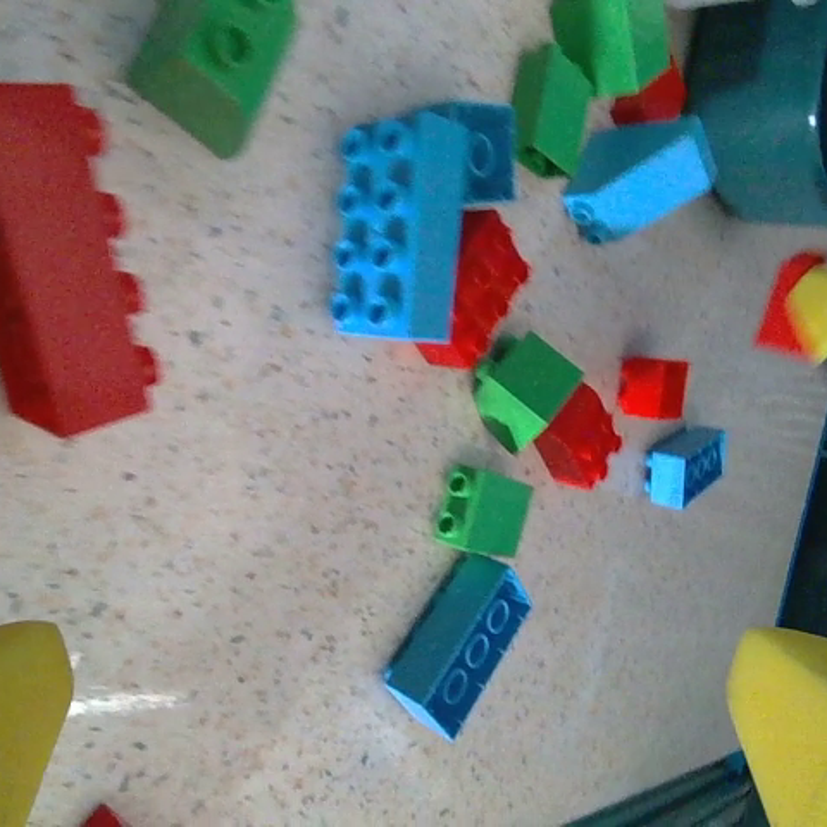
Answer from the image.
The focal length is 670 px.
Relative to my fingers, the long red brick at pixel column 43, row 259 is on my left.
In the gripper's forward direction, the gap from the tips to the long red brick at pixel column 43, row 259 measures 2.0 inches.
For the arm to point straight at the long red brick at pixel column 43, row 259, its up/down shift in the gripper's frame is 1.7 inches up.
